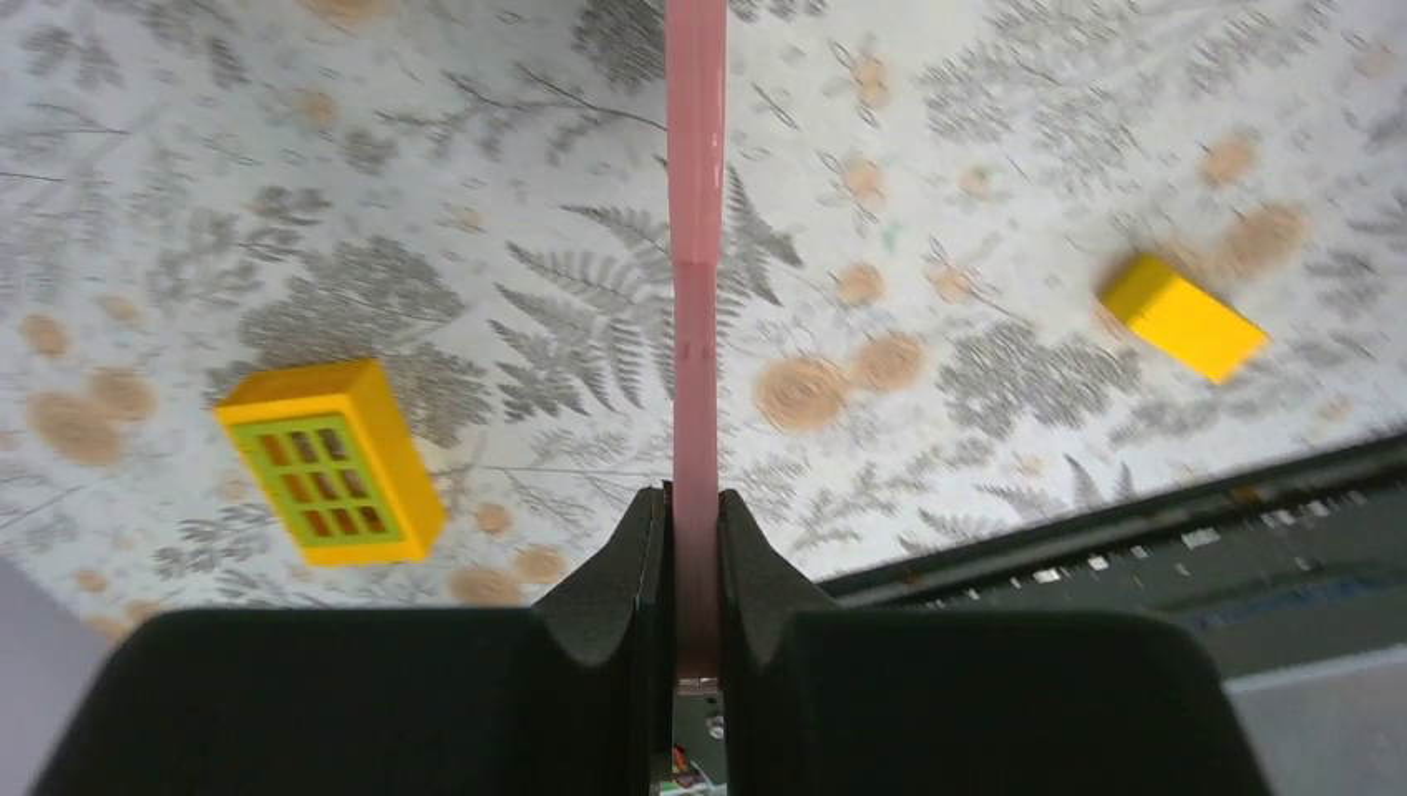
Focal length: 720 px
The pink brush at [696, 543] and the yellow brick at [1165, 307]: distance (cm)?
Approximately 23.6 cm
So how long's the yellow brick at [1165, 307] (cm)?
Approximately 5.6 cm
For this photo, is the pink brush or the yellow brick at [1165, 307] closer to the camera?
The pink brush
